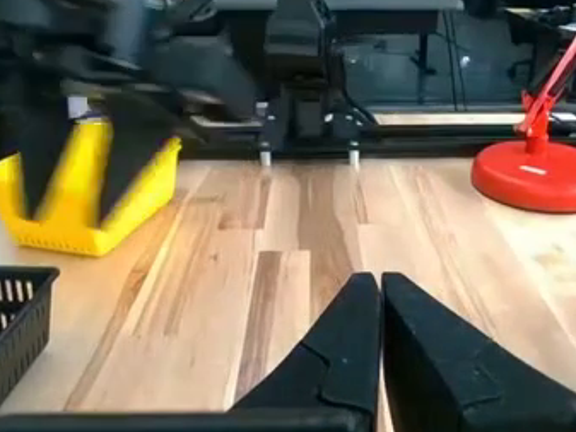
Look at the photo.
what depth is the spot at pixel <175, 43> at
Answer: approximately 301 mm
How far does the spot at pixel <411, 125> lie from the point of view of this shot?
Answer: approximately 754 mm
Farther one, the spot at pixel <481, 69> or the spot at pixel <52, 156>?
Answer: the spot at pixel <481, 69>
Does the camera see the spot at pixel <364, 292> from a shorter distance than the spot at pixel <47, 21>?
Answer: yes
